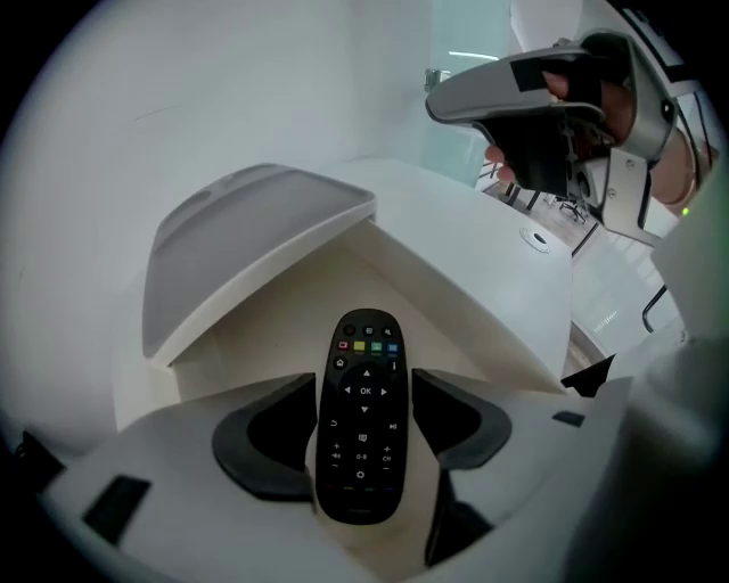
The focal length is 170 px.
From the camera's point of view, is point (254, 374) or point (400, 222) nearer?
point (254, 374)

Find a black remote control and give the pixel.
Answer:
(361,415)

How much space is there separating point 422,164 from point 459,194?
0.430m

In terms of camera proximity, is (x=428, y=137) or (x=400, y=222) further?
(x=428, y=137)

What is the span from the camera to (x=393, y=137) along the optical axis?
17.66 inches

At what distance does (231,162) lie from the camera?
24.6 cm

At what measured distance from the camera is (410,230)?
21.8 centimetres

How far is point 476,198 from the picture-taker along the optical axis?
0.303 metres

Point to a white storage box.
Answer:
[285, 331]

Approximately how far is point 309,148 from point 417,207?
1.044 feet

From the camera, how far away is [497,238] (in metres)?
0.223

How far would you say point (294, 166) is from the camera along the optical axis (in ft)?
1.145

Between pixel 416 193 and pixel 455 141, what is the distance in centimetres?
68.6

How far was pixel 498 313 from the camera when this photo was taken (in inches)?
5.82

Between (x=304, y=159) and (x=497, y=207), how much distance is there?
456mm

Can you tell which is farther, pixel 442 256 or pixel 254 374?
pixel 442 256

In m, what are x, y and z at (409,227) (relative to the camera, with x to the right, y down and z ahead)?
(0.059, -0.087, 0.223)

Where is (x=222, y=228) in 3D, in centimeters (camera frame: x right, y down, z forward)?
(-12.9, -5.6, 12.3)

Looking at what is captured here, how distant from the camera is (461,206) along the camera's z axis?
27.3 cm
